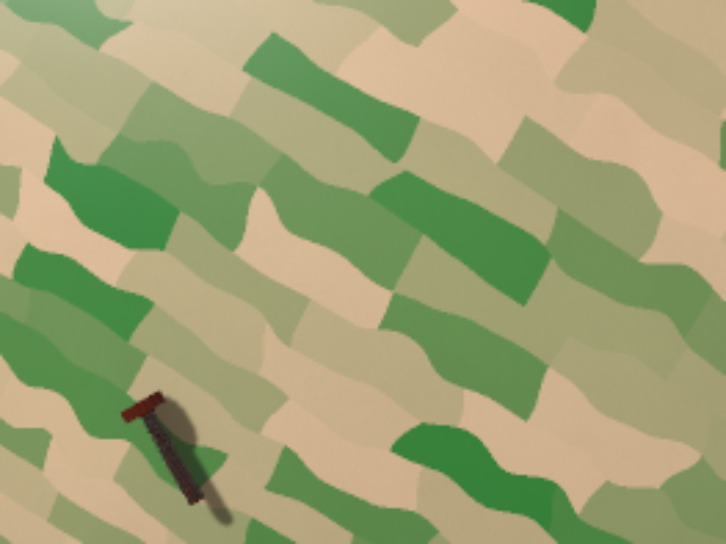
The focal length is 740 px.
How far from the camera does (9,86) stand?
0.151 metres

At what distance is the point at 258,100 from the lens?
0.142m

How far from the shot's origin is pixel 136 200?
0.147 meters

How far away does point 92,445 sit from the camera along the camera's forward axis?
152mm

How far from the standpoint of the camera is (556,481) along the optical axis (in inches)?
5.41

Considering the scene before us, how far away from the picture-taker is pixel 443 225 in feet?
0.453

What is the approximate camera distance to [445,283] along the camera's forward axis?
0.139 metres

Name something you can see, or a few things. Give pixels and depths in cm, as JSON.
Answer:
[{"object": "bolt", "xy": [167, 445], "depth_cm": 14.3}]

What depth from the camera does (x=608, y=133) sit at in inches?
5.21
